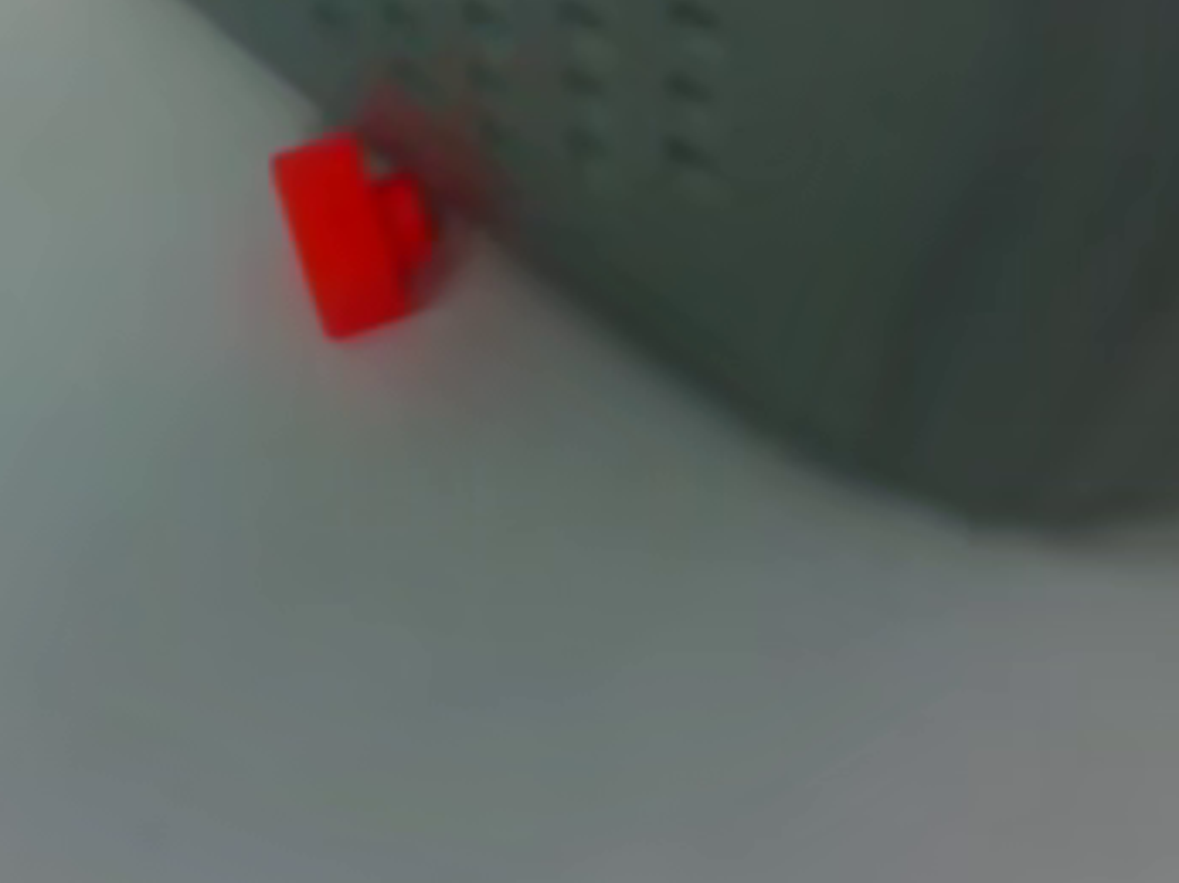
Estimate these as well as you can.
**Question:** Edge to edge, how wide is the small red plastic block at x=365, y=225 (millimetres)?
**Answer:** 15

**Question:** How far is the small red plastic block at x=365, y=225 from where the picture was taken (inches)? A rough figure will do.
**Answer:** 8

